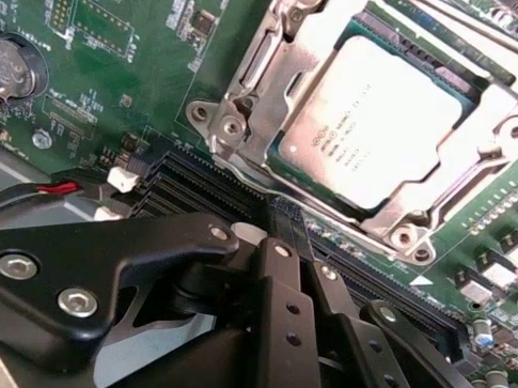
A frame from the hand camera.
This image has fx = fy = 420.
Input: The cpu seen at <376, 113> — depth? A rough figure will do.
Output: 0.12 m
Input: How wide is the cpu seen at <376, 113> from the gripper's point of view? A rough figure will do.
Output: 0.04 m
